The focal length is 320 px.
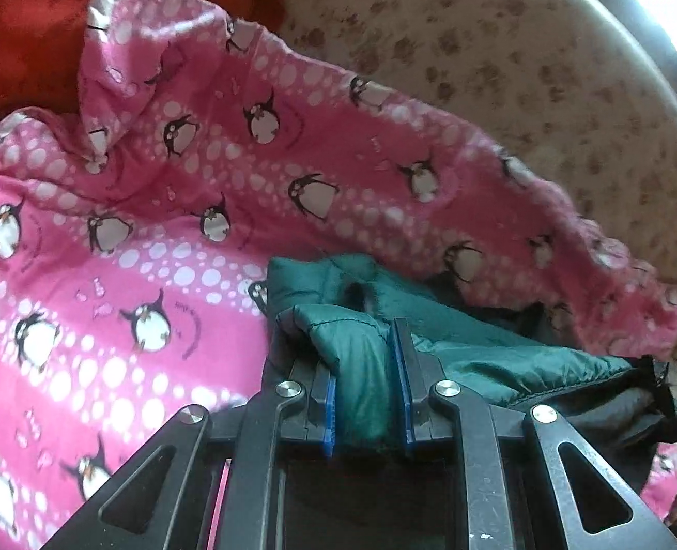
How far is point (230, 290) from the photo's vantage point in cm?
27.9

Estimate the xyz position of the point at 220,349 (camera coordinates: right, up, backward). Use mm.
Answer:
(-94, -59, -237)

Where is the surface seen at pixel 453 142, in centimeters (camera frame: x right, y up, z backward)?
(12.3, 14.2, -30.8)

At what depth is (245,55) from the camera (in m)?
0.26

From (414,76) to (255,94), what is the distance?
0.18 metres

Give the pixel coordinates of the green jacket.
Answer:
[498,359]

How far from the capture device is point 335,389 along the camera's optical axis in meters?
0.10

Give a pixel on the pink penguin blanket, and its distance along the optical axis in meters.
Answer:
(161, 225), 0.289 meters

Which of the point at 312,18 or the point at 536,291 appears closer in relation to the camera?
the point at 312,18

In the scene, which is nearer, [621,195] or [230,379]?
[230,379]

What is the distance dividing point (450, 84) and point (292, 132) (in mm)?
188

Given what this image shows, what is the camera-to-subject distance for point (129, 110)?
0.722ft

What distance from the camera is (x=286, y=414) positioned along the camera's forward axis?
78 mm

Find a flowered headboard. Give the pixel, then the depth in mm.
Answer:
[498,44], 269 mm

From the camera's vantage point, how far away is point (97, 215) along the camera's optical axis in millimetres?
245

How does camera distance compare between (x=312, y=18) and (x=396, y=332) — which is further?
(x=312, y=18)

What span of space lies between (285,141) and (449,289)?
24.2 cm

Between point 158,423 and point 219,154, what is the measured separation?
262 mm

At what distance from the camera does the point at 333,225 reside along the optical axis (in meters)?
0.33

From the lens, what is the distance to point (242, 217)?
0.33 meters
